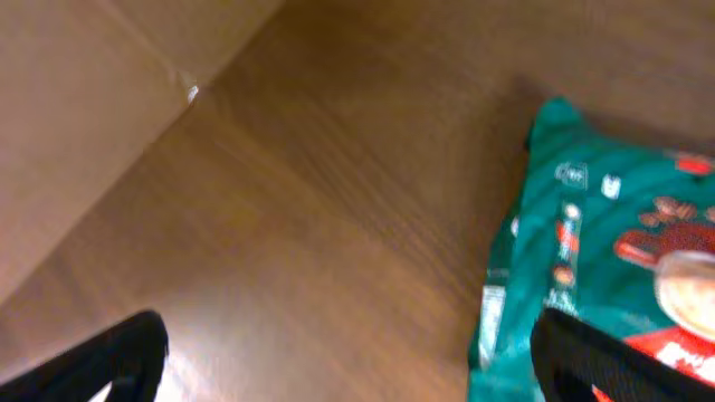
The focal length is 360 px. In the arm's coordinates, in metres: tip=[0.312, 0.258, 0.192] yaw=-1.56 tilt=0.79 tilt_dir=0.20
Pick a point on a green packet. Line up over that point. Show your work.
Green packet: pixel (601, 256)
Going straight down, the gripper lands at: (404, 324)
Error right in the picture ≈ 0.119 m
Error up in the picture ≈ 0.038 m
Picture right, in the arm's axes = (cos(yaw), sin(yaw)) = (cos(-1.56), sin(-1.56)) = (0.011, -1.000)
Picture up, in the arm's axes = (-sin(yaw), cos(yaw)) = (1.000, 0.011)
Move = error right * picture right + error up * picture up = 0.119 * (0.011, -1.000) + 0.038 * (1.000, 0.011) = (0.039, -0.119) m
Target = tip + move = (0.312, 0.258) + (0.039, -0.119) = (0.351, 0.139) m
Length of the move = sqrt(0.039^2 + (-0.119)^2) = 0.125 m
Lined up before moving (within 0.02 m)? 0.125 >= 0.02, so no
